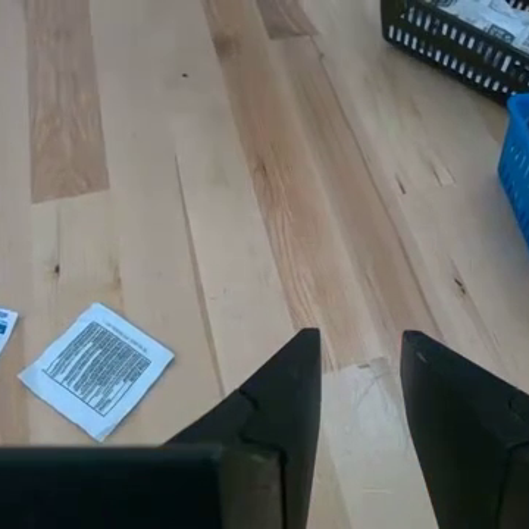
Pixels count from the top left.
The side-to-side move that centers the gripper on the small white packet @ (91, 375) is 12.2 cm left.
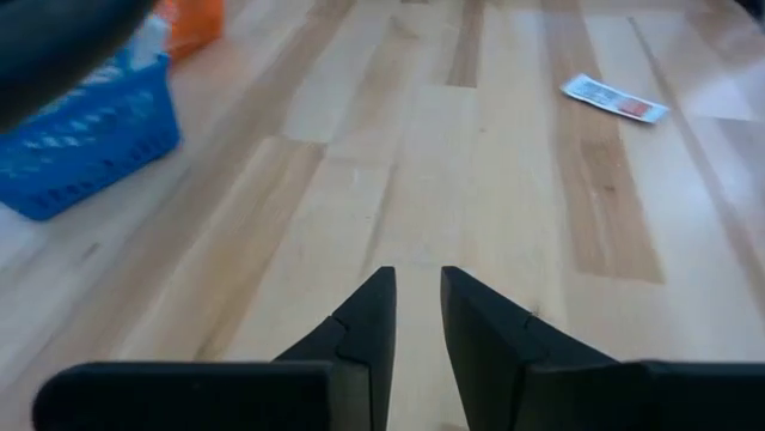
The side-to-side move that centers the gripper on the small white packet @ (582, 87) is 13.4 cm right.
